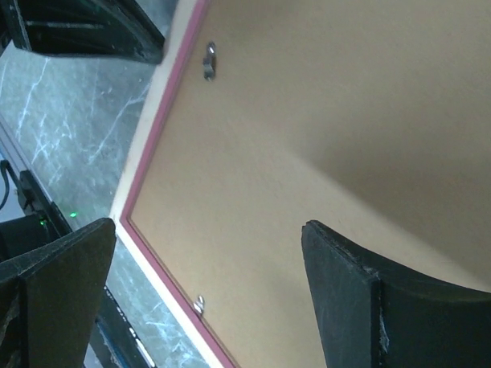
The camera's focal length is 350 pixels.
Q1. Which direction, left or right, aligns the end effector with the pink-sided rail? Answer in JSON.
A1. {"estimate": "left"}

Q2. How much more must the gripper move forward for its fingers to be level with the pink-sided rail in cm? Answer in JSON.
A2. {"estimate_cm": 13.4}

Q3. how far is the hand from the small metal clip at (209, 60) at the finger tips
(in cm) Answer in JSON.
A3. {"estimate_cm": 11.8}

